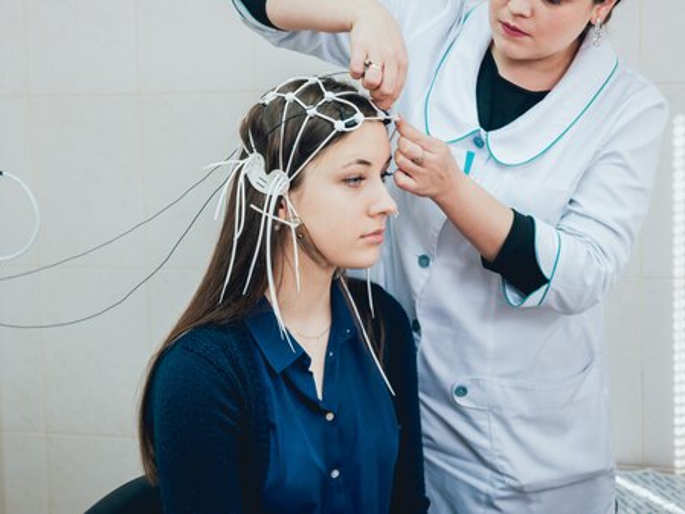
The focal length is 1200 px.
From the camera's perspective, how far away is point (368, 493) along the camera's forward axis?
172 centimetres

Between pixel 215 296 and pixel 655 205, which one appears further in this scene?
pixel 655 205

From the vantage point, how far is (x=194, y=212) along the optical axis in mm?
2871

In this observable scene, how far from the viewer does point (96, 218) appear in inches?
115

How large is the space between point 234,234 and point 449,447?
1.54ft

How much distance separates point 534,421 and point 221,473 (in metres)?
0.50

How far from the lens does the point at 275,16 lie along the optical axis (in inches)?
70.2

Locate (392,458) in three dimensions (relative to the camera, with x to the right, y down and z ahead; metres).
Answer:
(0.07, 0.29, 1.75)

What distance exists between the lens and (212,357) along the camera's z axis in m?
1.62

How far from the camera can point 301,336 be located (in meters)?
1.74

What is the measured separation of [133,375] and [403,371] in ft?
4.49

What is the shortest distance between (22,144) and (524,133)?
159 centimetres

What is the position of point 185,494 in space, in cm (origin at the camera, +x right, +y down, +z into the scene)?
(-21, 32, 159)

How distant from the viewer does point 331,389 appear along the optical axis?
1713 mm

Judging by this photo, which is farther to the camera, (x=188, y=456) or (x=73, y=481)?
(x=73, y=481)

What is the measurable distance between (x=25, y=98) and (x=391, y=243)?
1415mm

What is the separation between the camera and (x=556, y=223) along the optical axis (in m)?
1.77

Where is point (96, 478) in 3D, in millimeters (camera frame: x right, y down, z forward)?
(-629, 566, 3050)

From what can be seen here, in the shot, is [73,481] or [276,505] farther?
[73,481]

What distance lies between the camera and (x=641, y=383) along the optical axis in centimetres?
275

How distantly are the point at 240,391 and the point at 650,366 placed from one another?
140 centimetres
